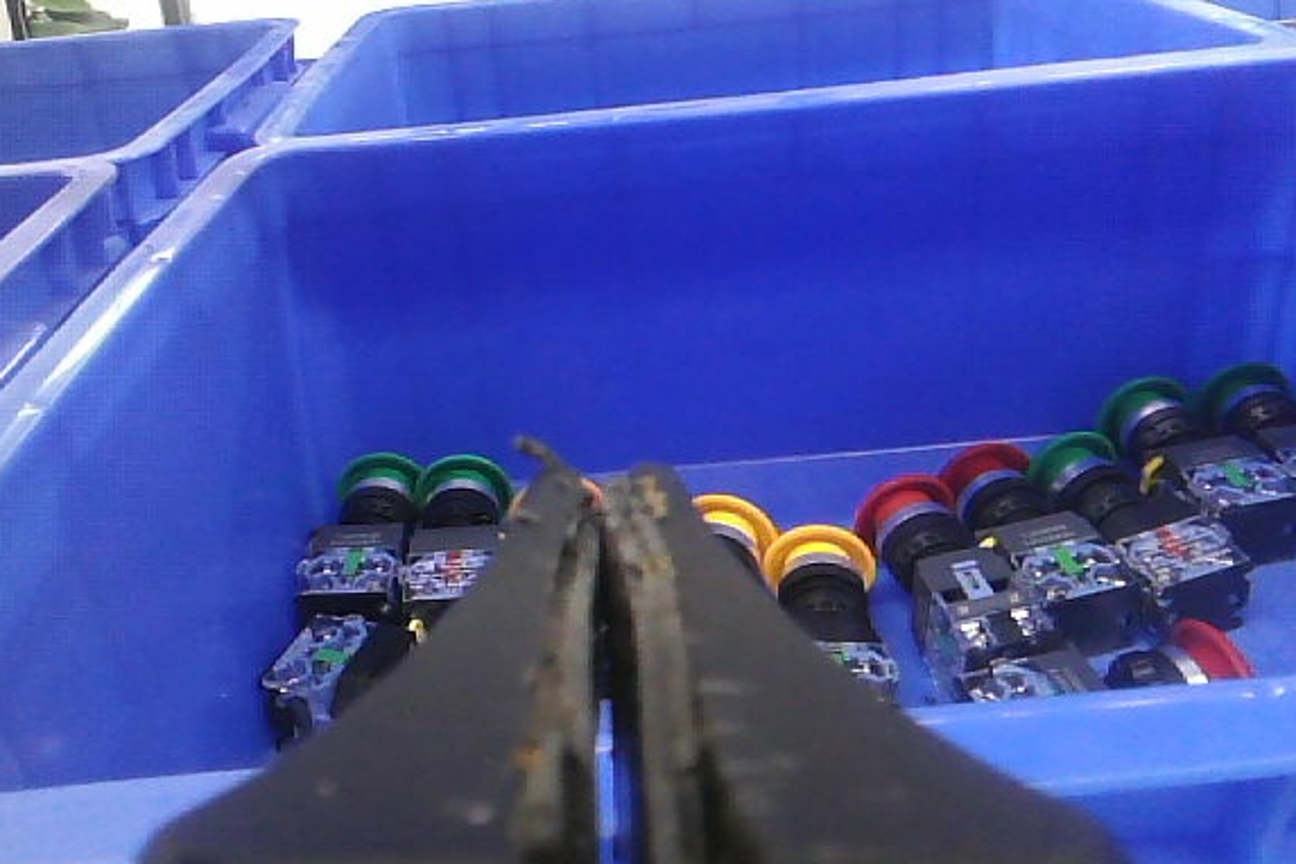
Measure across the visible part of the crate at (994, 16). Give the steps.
Actual span ≈ 43.4 cm
Opposite edges: (310, 70), (1195, 6)
Span in the image = sqrt((1195 - 310)^2 + (70 - 6)^2) = 887 px
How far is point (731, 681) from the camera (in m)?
0.071
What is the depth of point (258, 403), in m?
0.380
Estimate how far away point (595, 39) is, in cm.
69.1
